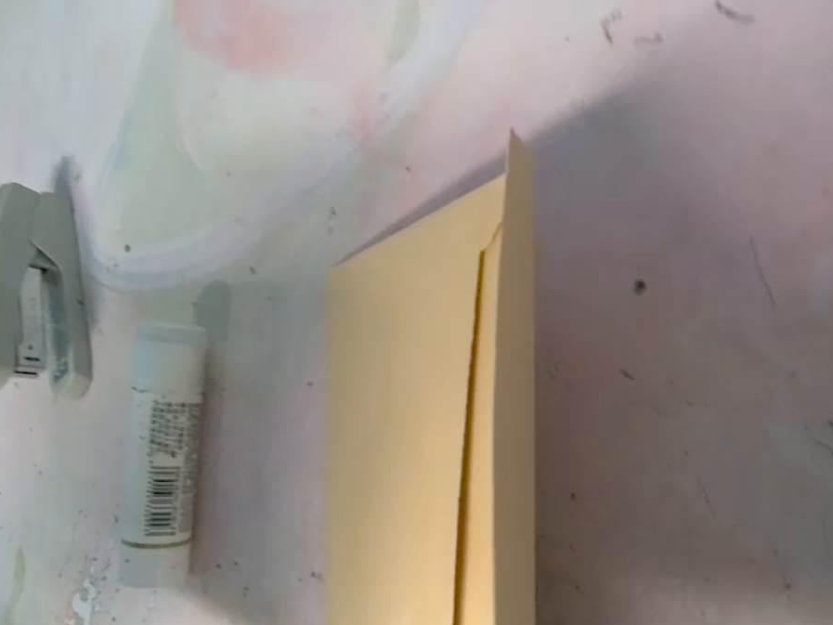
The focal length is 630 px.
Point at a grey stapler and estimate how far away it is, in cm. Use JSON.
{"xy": [25, 330], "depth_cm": 30.9}
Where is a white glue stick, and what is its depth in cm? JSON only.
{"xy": [167, 345], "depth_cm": 24.3}
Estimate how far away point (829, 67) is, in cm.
13.0
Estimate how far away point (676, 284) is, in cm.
14.7
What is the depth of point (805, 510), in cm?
13.0
